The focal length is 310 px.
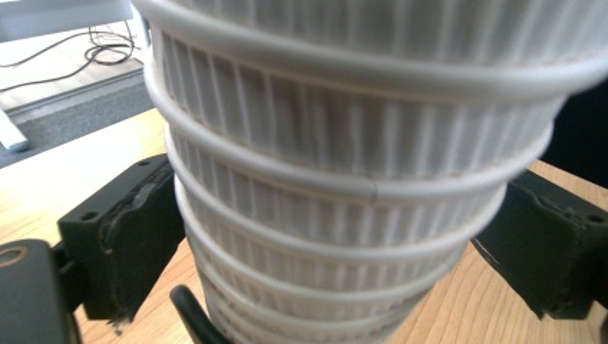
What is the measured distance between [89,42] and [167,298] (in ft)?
7.25

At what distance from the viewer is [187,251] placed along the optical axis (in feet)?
0.85

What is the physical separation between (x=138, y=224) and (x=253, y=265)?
1.25 inches

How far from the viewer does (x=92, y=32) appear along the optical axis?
1.95 m

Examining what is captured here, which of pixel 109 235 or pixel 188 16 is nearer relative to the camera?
pixel 188 16

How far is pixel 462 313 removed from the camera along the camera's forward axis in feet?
0.80

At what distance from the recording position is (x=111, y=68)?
168.0cm

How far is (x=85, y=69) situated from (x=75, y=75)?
0.243 feet

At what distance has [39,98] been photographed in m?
1.42

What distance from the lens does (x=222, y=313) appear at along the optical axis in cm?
8.0

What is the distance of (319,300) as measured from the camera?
0.06 m

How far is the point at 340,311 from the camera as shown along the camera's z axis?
6.7 cm

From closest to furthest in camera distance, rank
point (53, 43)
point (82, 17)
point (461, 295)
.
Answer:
1. point (461, 295)
2. point (82, 17)
3. point (53, 43)

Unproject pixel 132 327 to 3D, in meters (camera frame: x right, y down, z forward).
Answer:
(-0.118, 0.107, 0.212)

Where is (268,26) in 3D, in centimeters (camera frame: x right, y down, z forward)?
(-0.4, -1.8, 3.9)

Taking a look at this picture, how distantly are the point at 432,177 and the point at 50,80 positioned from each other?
1998mm

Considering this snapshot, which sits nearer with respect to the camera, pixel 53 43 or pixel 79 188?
pixel 79 188

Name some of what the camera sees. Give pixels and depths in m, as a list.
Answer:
- white ribs (343,215): 0.051 m
